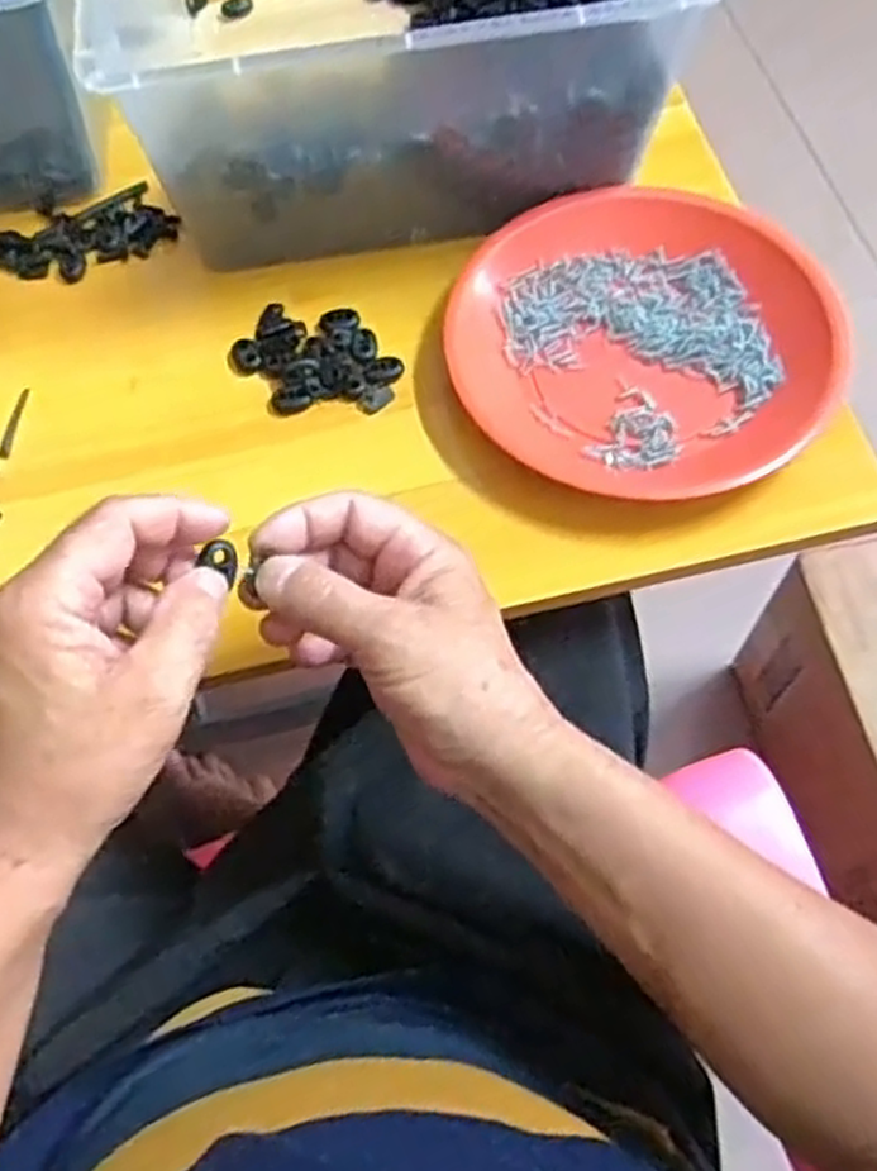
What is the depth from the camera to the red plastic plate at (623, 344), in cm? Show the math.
Edges: (443, 344), (850, 344)
Actual size parallel to the image plane: about 21.1 cm
Apparent size = 850 - 443 = 407 px
Focal length: about 1000 px
Depth = focal length * actual size / apparent size = 1000 * 21.1 / 407 = 51.8 cm
